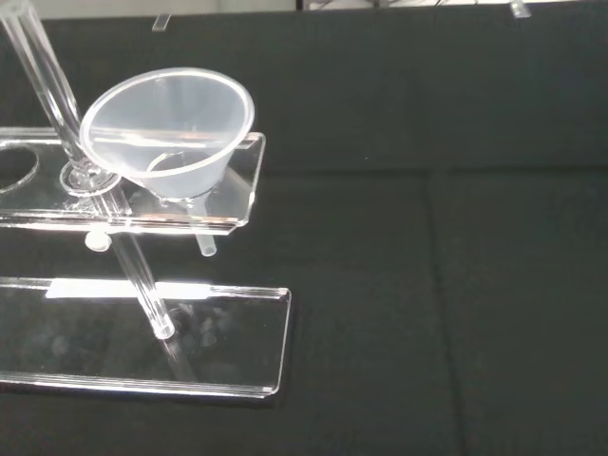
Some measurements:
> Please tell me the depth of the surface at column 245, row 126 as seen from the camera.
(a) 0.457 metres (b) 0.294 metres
b
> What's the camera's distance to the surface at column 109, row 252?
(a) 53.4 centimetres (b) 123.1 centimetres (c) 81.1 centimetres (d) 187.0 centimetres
a
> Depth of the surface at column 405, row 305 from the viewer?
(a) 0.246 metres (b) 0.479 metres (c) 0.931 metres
b
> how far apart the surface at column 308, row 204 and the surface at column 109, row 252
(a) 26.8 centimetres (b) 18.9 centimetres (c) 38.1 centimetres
b
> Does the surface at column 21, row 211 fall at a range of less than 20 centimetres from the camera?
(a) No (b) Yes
a
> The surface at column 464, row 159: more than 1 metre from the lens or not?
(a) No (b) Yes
a
